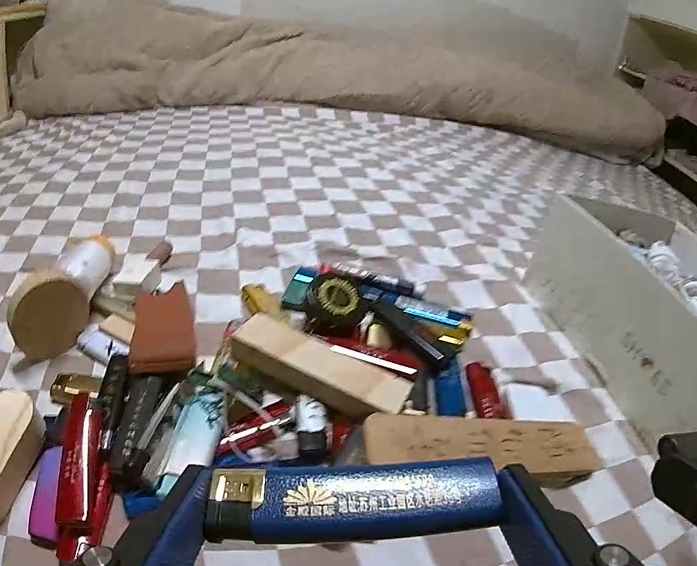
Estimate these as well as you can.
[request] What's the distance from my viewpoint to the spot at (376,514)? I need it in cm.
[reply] Around 9.3 cm
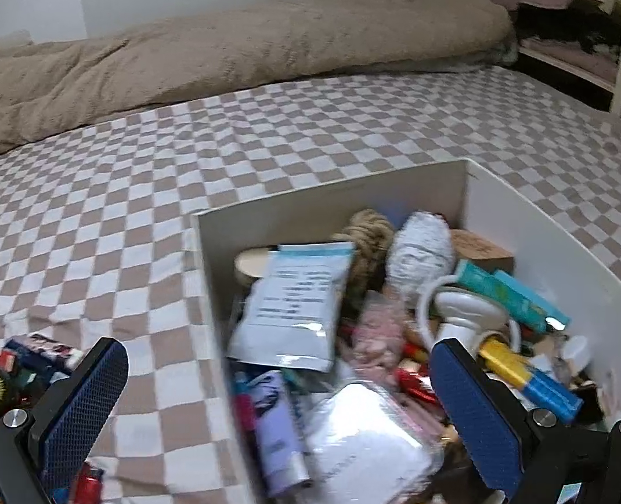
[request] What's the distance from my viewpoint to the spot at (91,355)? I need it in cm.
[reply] Around 8.7 cm
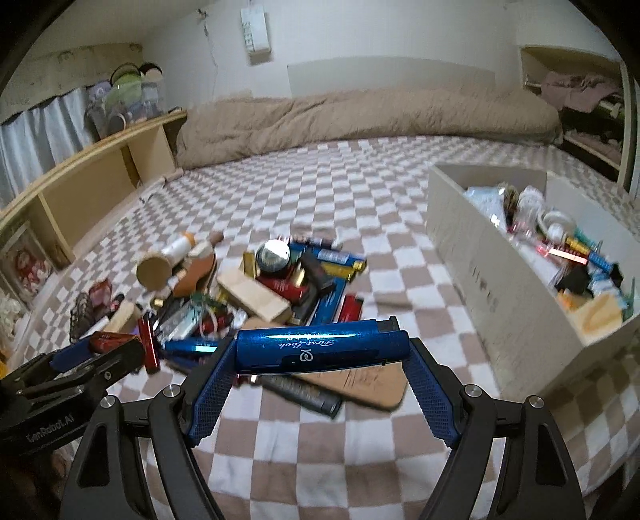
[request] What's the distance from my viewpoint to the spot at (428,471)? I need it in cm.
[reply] Around 12.7 cm
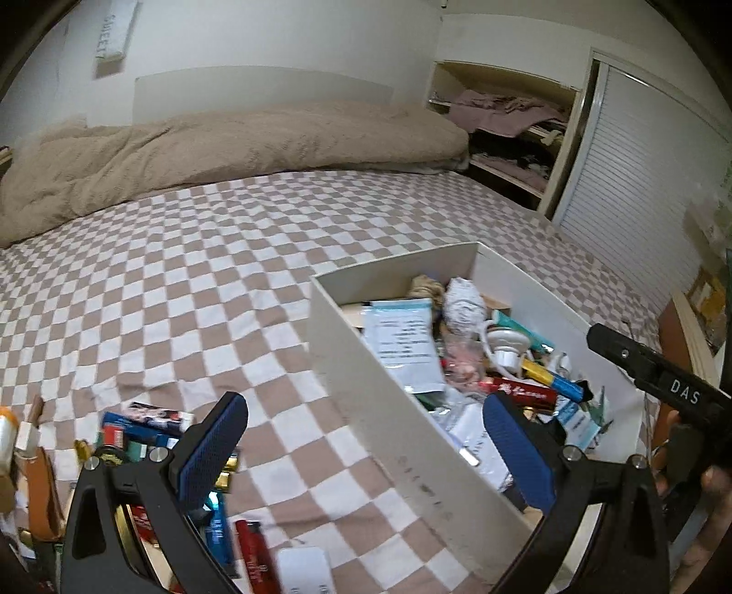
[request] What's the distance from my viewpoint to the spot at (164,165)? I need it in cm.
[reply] Around 57.3 cm
